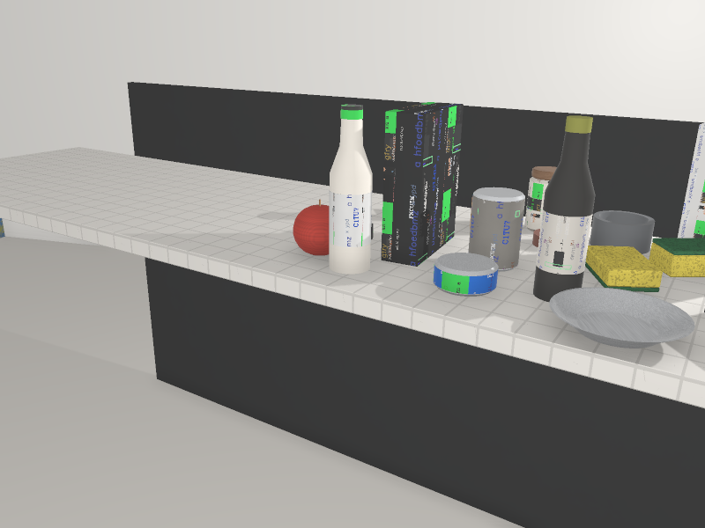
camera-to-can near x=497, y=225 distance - 90 cm.
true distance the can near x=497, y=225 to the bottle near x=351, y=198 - 21 cm.
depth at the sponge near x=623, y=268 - 85 cm.
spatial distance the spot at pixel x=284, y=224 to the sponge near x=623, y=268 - 57 cm.
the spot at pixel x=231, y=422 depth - 210 cm.
